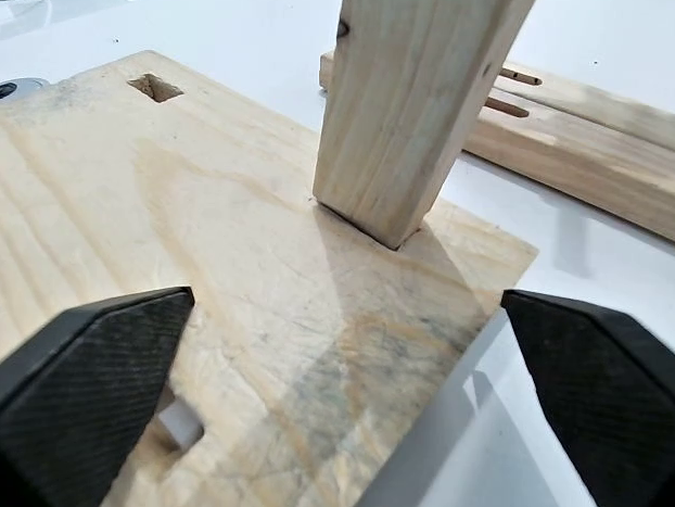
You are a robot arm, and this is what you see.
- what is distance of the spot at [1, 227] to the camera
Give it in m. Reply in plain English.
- From the viewpoint of this photo, the spot at [1, 227] is 0.111m away.
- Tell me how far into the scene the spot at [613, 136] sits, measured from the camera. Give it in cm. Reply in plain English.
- The distance between the lens and the spot at [613, 136] is 17.8cm.
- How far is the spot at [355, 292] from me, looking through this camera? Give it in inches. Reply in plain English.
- Seen from the camera, the spot at [355, 292] lies at a depth of 3.7in.
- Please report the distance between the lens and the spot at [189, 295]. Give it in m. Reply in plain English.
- The z-distance from the camera to the spot at [189, 295] is 0.091m.
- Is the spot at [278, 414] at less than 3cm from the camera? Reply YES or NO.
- NO.
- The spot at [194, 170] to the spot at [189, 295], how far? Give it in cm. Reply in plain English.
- As the crow flies, the spot at [194, 170] to the spot at [189, 295] is 6.0cm.
